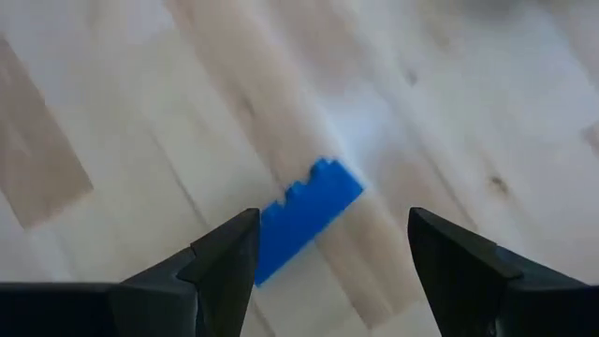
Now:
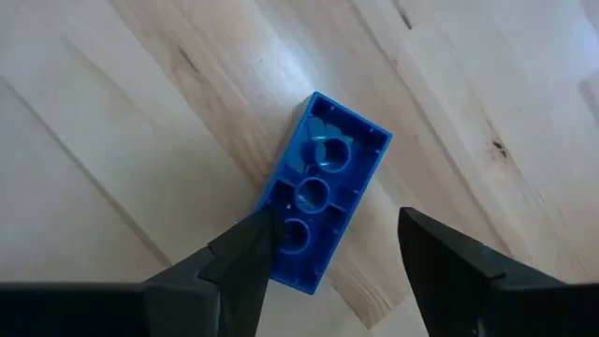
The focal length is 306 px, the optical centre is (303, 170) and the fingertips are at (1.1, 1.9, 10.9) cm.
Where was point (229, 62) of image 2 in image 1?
[276, 108]
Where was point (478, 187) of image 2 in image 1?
[478, 216]
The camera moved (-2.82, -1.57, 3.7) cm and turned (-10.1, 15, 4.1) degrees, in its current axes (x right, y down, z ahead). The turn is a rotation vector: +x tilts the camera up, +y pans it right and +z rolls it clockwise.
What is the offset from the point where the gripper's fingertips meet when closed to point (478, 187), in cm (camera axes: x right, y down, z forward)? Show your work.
Match in image 1: (478, 216)
Lens distortion: small
Without the rotation = (478, 216) rotated by (10.1, -15, -4.1) degrees = (383, 151)
Parallax in x = 383 − 478 = -95 px
Pixels from centre = 383 − 303 = 80 px
Depth = (focal length × move right − pixels from centre × move ahead) ÷ parallax = (306 × (-2.82) − 80 × 3.7) ÷ (-95) = (-862.92 − 296) ÷ (-95) = -1158.92 ÷ (-95) = 12.2 cm
Right of the camera = (x − centre x) × depth ÷ focal length = (478 − 303) × 12.2 ÷ 306 = 7.0 cm
Down from the camera = (y − centre y) × depth ÷ focal length = (187 − 170) × 12.2 ÷ 306 = 0.7 cm
Offset = (right, down, depth) − fingertips = (7.0, 0.7, 12.2) − (1.1, 1.9, 10.9) = (5.9, -1.2, 1.3) cm
Is that point where the fingertips would close? no
